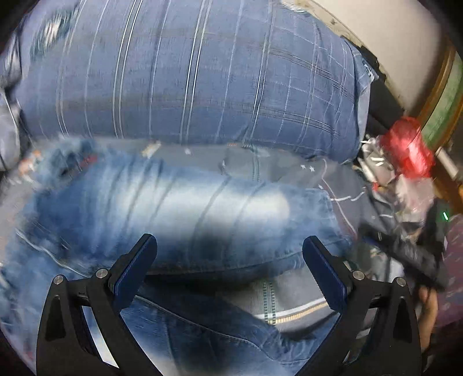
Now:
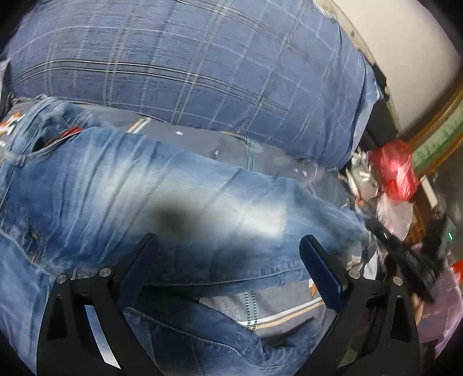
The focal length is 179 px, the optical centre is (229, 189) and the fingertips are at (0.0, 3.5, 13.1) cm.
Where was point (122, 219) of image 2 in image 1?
[139, 225]
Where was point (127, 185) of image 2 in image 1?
[141, 197]
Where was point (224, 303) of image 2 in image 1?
[240, 297]
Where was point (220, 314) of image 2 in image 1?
[236, 308]
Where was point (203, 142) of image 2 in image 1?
[211, 156]
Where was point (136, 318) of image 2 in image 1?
[152, 309]
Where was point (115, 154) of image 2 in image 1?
[128, 172]
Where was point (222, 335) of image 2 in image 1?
[239, 329]
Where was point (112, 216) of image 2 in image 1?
[130, 223]
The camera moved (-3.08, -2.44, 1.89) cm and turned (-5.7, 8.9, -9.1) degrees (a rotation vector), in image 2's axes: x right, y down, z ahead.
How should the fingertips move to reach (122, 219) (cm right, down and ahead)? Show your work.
Match in image 1: (139, 225)
Lens distortion: large, but it has little effect on this depth
Without the rotation = (139, 225) rotated by (5.7, -8.9, 9.1) degrees = (99, 191)
Parallax in y = 191 - 219 = -28 px
Pixels from centre = 191 - 189 = 2 px
Depth = (focal length * move down - pixels from centre * move ahead) / parallax = (179 * (-2.44) - 2 * 1.89) / (-28) = (-436.76 - 3.78) / (-28) = -440.54 / (-28) = 15.7 cm
Right of the camera: about -10.9 cm
Down from the camera: about 3.1 cm
From the fingertips = (right, down, depth) - fingertips = (-10.9, 3.1, 15.7) - (0.0, 3.5, 13.1) = (-10.9, -0.4, 2.6) cm
Between the fingers? no
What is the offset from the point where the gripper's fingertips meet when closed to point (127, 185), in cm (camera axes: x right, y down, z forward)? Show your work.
Match in image 1: (141, 197)
Lens distortion: large, but it has little effect on this depth
Without the rotation = (141, 197) rotated by (5.7, -8.9, 9.1) degrees = (104, 161)
Parallax in y = 161 - 185 = -24 px
Pixels from centre = 161 - 189 = -28 px
Depth = (focal length * move down - pixels from centre * move ahead) / parallax = (179 * (-2.44) - (-28) * 1.89) / (-24) = (-436.76 - (-52.92)) / (-24) = -383.84 / (-24) = 16.0 cm
Right of the camera: about -10.3 cm
Down from the camera: about -0.4 cm
From the fingertips = (right, down, depth) - fingertips = (-10.3, -0.4, 16.0) - (0.0, 3.5, 13.1) = (-10.3, -3.9, 2.9) cm
Between the fingers? no
